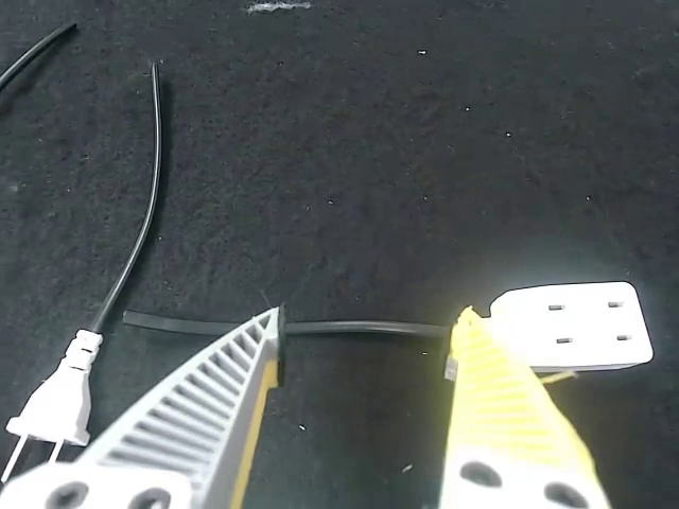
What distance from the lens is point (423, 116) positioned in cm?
23.3

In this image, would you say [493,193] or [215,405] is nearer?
[215,405]

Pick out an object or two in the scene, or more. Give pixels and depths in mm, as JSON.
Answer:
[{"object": "plug", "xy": [58, 398], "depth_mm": 164}, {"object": "socket", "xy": [568, 328], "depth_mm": 170}]

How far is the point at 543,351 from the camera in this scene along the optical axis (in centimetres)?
16.9

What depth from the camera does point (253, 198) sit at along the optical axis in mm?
211

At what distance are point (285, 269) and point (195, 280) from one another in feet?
0.12

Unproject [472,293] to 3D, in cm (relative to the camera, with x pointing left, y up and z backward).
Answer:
(-5.8, -1.9, -19.5)

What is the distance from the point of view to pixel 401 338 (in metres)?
0.19

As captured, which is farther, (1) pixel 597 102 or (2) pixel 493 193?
(1) pixel 597 102

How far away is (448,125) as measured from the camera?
23.0 cm

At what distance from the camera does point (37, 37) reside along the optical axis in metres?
0.25

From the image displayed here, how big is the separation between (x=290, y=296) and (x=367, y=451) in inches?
2.50

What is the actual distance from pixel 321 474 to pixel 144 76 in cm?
19.8

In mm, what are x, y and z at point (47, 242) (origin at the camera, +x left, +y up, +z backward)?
(115, 2, -199)

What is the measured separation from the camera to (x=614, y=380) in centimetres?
18.1

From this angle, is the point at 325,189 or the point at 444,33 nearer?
the point at 325,189

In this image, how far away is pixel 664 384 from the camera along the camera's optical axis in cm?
18.1

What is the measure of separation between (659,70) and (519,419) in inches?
9.58
